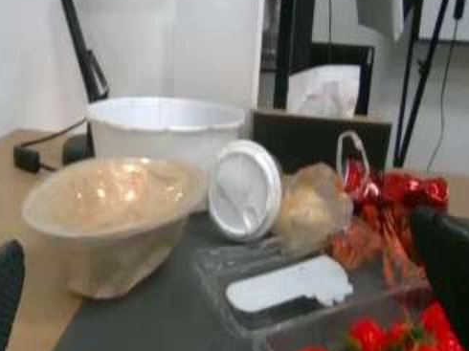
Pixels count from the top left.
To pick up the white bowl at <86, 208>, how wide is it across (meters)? around 0.115 m
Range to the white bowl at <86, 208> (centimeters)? around 45.3 cm
